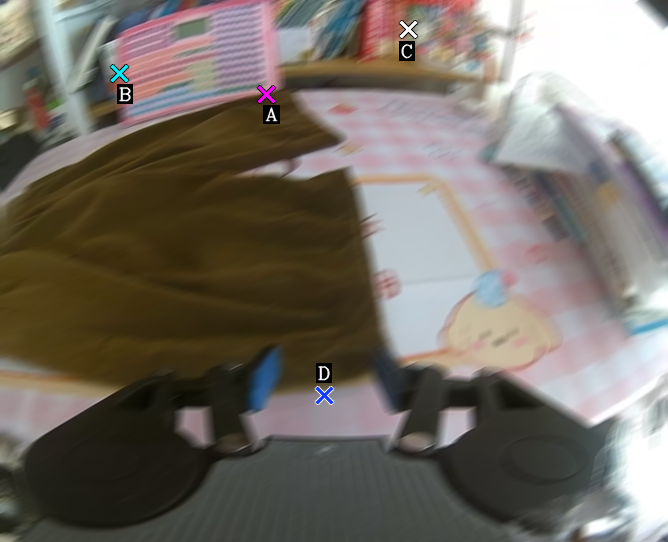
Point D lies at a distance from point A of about 443 mm.
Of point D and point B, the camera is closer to point D.
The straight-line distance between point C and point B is 577 mm.
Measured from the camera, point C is 454 mm away.
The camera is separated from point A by 422 mm.
